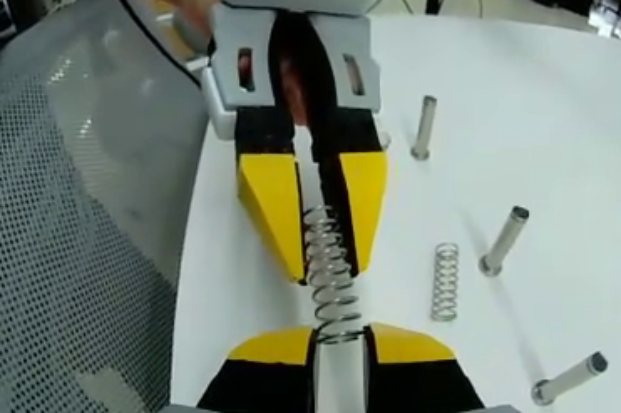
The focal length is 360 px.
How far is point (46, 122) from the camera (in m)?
0.194
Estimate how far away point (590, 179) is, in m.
0.280
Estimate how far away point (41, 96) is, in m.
0.191
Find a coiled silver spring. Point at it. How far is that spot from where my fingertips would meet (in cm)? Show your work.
Where the fingertips would meet: at (338, 335), depth ≈ 12.5 cm
Coiled silver spring: at (327, 270), depth ≈ 12.5 cm
Forward = object depth − fingertip depth = 12.5 − 12.5 = 0.0 cm
Right of the fingertips ≈ -0.4 cm
Down from the fingertips ≈ -2.7 cm
Straight-line distance = √(forward² + right² + down²) = √(0.0² + (-0.4)² + (-2.7)²) = 2.7 cm
